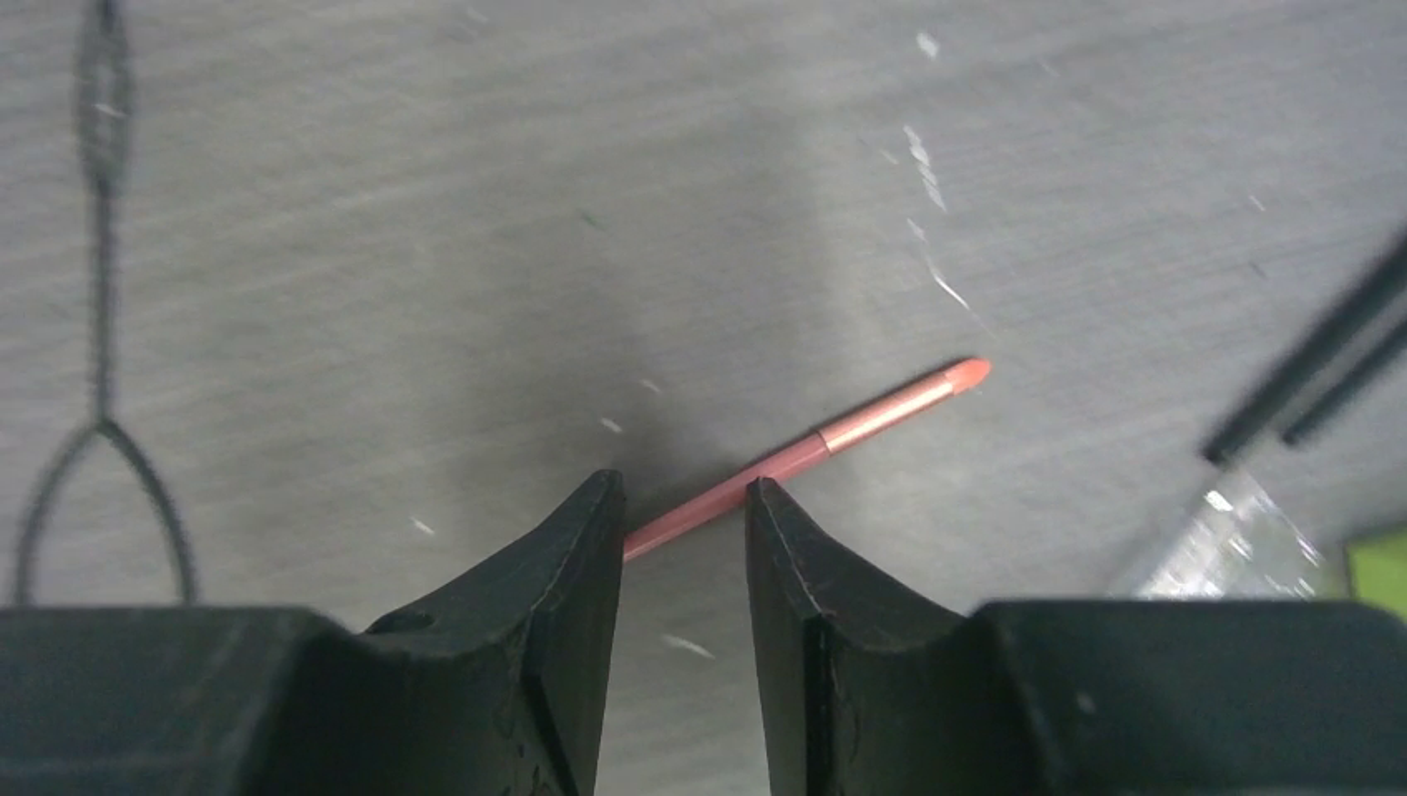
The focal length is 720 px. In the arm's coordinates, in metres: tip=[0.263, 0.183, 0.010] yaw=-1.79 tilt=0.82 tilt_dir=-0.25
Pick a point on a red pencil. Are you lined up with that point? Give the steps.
Red pencil: at (954, 380)
Spot straight below the gripper: (680, 492)
Error right in the picture: about 0.058 m
Error up in the picture: about 0.023 m
Picture right, in the arm's axes = (cos(yaw), sin(yaw)) = (cos(-1.79), sin(-1.79)) = (-0.217, -0.976)
Picture up, in the arm's axes = (-sin(yaw), cos(yaw)) = (0.976, -0.217)
Move = error right * picture right + error up * picture up = 0.058 * (-0.217, -0.976) + 0.023 * (0.976, -0.217) = (0.010, -0.062) m
Target = tip + move = (0.263, 0.183) + (0.010, -0.062) = (0.273, 0.121) m
Length of the move = sqrt(0.010^2 + (-0.062)^2) = 0.063 m
Lined up (within 0.02 m)? 0.063 >= 0.02, so no
